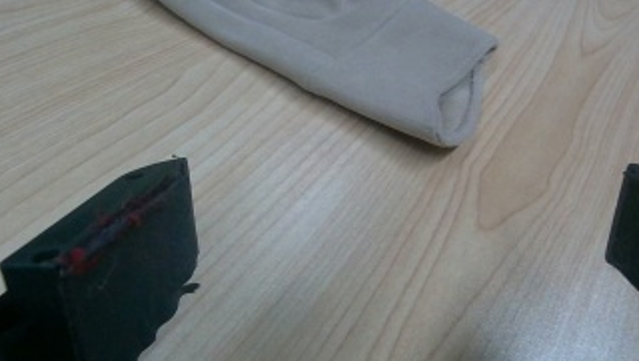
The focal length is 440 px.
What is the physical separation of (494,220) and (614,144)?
0.071 m

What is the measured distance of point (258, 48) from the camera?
0.626ft

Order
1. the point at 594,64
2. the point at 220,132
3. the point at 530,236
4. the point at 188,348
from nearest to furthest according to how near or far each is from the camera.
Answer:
the point at 188,348
the point at 530,236
the point at 220,132
the point at 594,64

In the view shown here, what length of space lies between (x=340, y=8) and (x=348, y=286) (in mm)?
152

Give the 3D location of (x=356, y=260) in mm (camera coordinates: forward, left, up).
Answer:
(130, -11, -24)

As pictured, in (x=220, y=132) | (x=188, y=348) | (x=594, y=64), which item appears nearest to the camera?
(x=188, y=348)

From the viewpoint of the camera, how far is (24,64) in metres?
0.183

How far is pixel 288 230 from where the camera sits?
136mm

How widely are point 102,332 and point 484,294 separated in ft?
0.324

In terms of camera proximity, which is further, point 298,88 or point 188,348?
point 298,88

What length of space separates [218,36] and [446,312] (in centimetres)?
15.1

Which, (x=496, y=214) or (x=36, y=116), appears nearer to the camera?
(x=496, y=214)

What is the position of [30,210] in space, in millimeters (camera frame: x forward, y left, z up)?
(140, 86, -9)

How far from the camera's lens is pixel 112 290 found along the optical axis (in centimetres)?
6.7

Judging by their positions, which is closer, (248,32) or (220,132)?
(220,132)

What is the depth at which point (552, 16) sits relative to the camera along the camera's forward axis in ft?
0.732

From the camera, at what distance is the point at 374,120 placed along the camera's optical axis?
168mm

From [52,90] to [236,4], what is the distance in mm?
91

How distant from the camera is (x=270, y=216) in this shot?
5.49 inches

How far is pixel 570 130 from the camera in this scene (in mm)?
168

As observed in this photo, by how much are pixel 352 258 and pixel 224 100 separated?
0.273 feet

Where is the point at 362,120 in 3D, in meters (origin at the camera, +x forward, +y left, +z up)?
(0.168, -0.017, 0.023)

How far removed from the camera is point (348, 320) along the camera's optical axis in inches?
4.68
